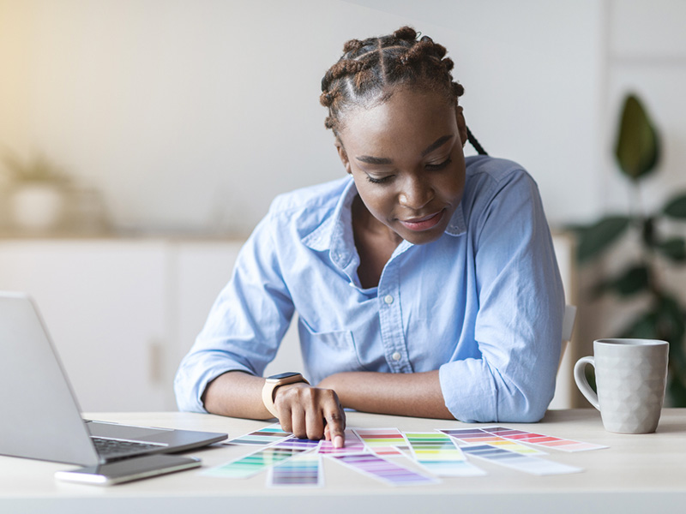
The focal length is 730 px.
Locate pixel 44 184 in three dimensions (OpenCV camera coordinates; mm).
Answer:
(-1207, -293, 2961)

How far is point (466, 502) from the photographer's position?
672 millimetres

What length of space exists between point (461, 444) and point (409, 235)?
389 mm

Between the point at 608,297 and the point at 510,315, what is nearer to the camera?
the point at 510,315

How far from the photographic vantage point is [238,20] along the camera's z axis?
9.93 feet

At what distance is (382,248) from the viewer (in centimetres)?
140

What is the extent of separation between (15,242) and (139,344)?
0.59m

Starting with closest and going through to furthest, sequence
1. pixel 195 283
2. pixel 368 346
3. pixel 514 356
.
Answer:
pixel 514 356
pixel 368 346
pixel 195 283

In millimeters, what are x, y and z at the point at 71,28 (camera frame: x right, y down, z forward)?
(-1123, -946, 3035)

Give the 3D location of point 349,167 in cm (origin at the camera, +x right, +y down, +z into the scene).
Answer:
(1, -15, 123)

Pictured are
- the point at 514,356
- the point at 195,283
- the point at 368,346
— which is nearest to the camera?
the point at 514,356

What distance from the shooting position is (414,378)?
1.17 metres

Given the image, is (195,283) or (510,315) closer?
(510,315)

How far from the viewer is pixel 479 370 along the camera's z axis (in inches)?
45.1

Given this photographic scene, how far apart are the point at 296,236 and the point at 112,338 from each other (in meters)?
1.56

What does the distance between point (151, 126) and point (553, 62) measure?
168 cm

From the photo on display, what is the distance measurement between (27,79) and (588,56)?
2338 mm

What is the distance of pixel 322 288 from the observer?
136 cm

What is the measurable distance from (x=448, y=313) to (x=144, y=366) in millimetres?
1719

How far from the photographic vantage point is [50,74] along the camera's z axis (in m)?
3.06

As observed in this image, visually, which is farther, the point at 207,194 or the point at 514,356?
the point at 207,194

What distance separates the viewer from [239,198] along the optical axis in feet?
10.0

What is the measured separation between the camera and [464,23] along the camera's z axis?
9.27 ft
